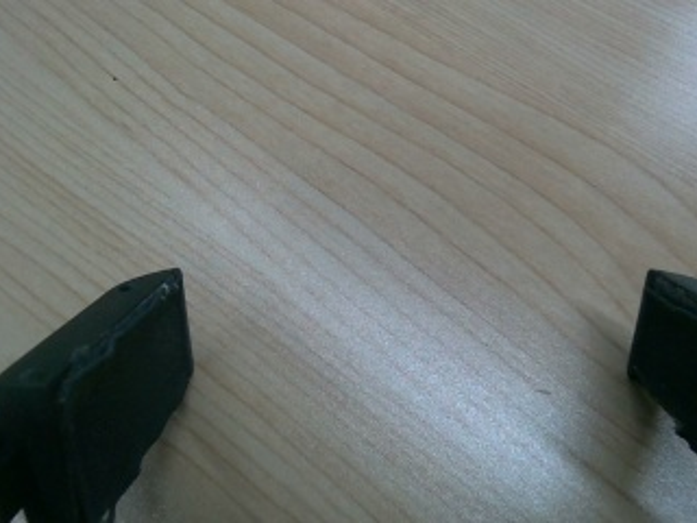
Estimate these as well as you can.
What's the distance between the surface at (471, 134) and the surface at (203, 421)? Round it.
I get 0.10 meters.
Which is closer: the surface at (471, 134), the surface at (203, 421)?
Going with the surface at (203, 421).
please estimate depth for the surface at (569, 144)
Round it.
Approximately 0.12 meters.
